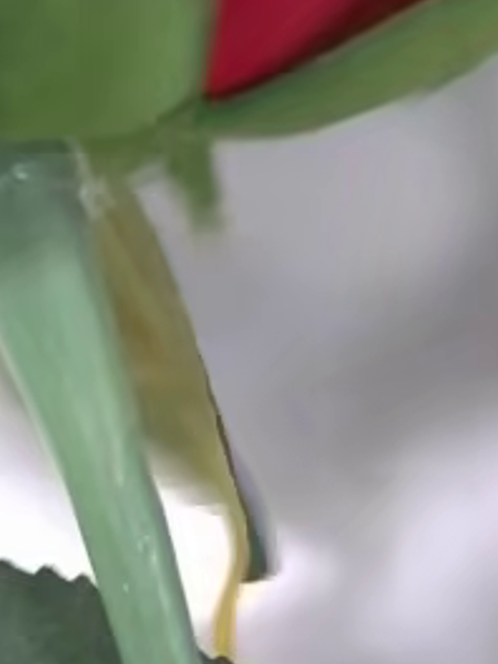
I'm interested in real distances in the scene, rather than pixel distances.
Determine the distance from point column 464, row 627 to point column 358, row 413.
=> 3.2 cm
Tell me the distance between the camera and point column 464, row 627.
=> 12.7 cm
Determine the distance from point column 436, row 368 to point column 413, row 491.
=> 1.6 cm
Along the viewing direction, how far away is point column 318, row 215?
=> 12.7 cm
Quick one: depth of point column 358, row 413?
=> 12.6 cm
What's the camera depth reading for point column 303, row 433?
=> 12.6 cm
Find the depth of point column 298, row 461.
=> 12.6 cm
